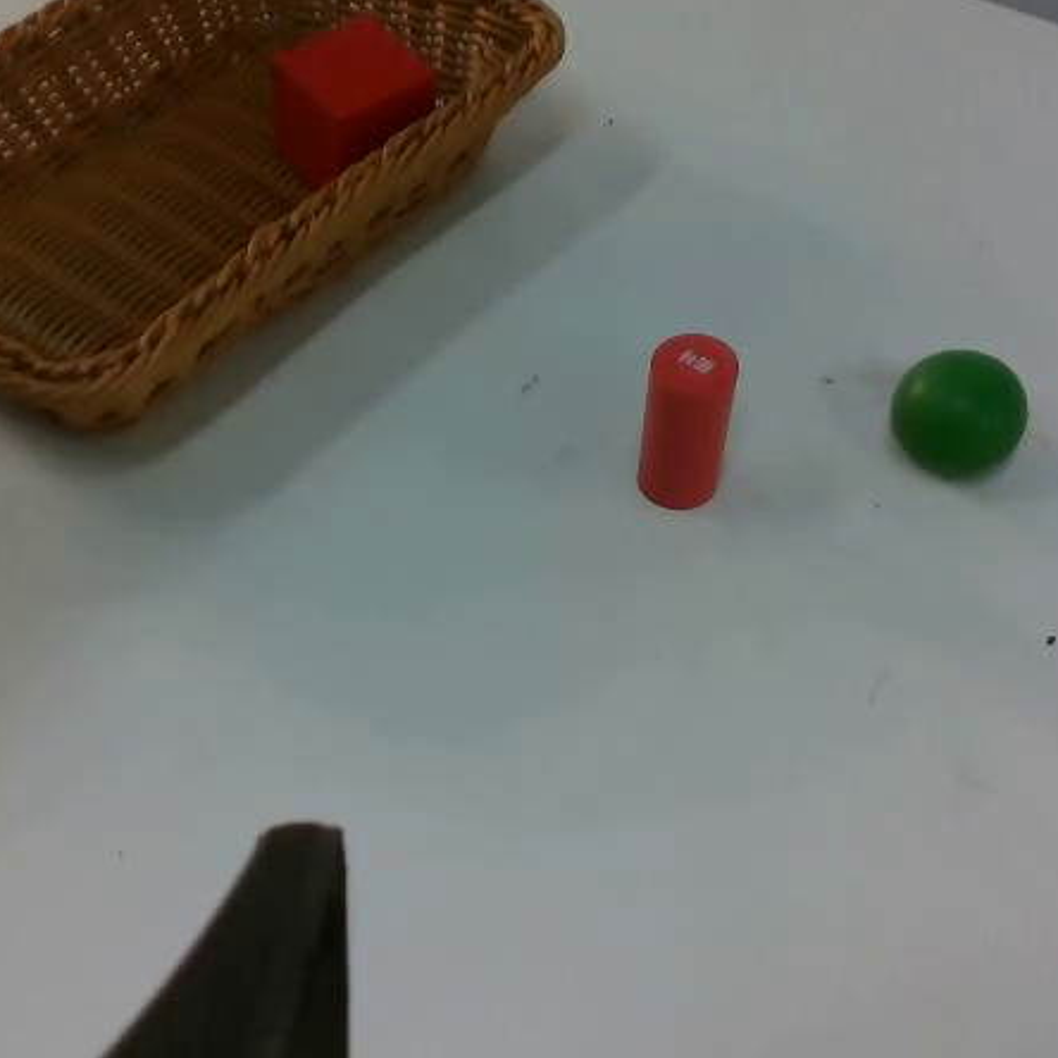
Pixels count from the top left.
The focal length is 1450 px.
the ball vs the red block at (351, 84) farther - The red block.
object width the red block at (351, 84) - 6.5 cm.
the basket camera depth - 61.5 cm.
